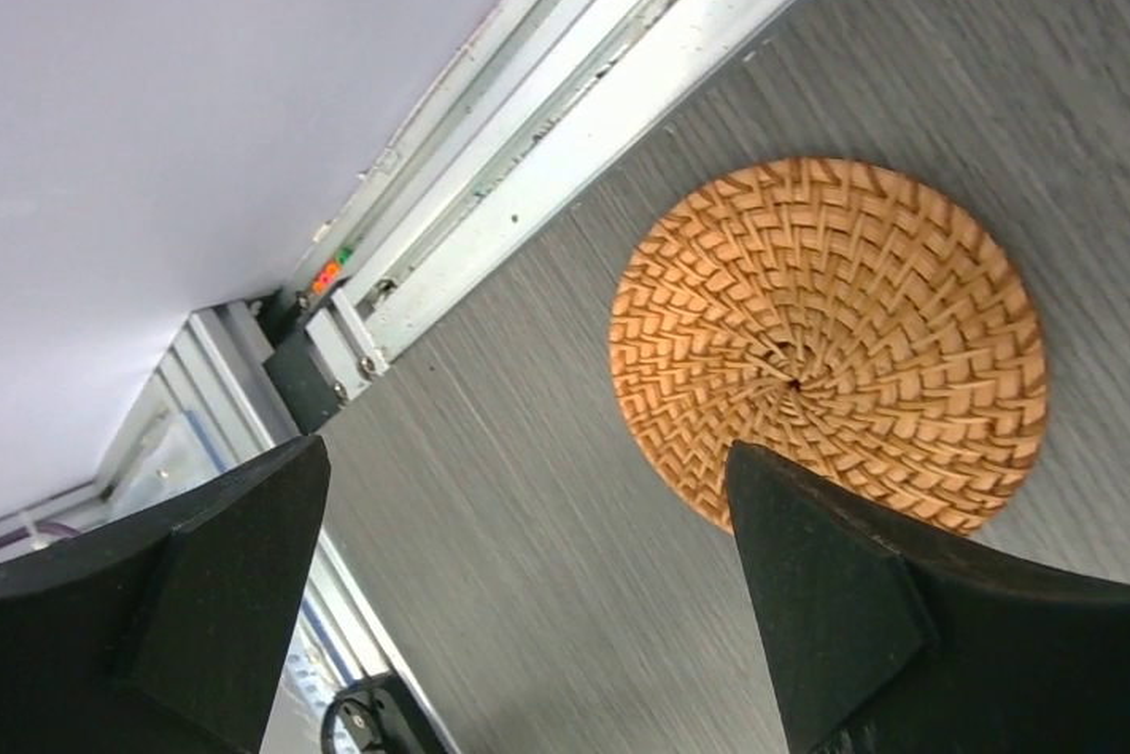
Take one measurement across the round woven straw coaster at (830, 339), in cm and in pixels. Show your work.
Real size ≈ 10.3 cm
Edge pixels: (610, 339), (1042, 350)
Size in the image = √((1042 - 610)² + (350 - 339)²) = 432 px
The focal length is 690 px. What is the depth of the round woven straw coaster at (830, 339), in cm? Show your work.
Depth = focal length · real size / size in the image = 690 · 10.3 / 432 = 16.5 cm
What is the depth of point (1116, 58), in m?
0.124
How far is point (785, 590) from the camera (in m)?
0.117
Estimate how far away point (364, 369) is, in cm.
32.1
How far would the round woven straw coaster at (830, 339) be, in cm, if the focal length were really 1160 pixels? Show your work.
Depth = focal length · real size / size in the image = 1160 · 10.3 / 432 = 27.7 cm
